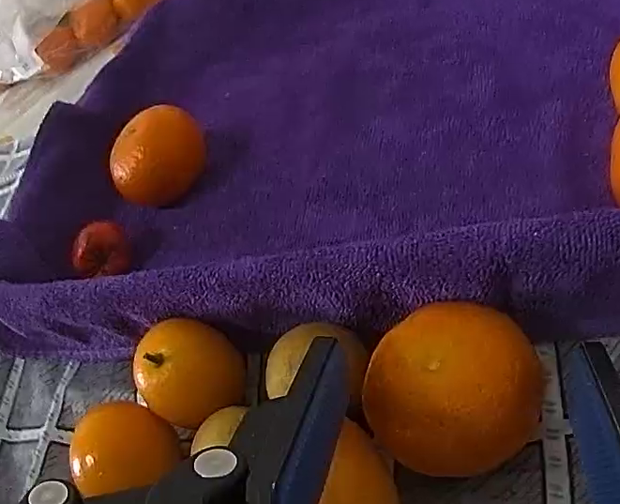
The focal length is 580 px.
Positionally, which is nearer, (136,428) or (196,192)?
(136,428)

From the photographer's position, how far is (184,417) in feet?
0.49

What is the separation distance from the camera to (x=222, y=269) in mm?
147

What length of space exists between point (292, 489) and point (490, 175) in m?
0.12

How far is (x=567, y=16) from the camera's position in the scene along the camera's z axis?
0.20 metres

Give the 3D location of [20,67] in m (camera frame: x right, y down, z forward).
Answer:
(-0.240, -0.137, 0.406)

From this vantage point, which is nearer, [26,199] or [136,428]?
[136,428]

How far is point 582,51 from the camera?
18.3cm

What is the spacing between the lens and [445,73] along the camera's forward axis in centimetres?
21.0

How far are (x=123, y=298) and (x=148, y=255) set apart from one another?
0.06 metres

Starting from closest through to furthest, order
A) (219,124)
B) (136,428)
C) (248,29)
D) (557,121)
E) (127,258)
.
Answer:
(136,428) → (557,121) → (127,258) → (219,124) → (248,29)

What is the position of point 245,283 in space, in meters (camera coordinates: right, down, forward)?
(-0.016, 0.008, 0.145)

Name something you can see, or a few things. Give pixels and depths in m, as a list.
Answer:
- big orange (452, 389): 0.111 m

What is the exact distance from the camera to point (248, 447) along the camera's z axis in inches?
3.44

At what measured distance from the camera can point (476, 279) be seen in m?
0.12

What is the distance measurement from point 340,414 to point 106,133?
206 millimetres

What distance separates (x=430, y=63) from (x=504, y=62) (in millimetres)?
31

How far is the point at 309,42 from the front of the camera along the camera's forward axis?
269 millimetres
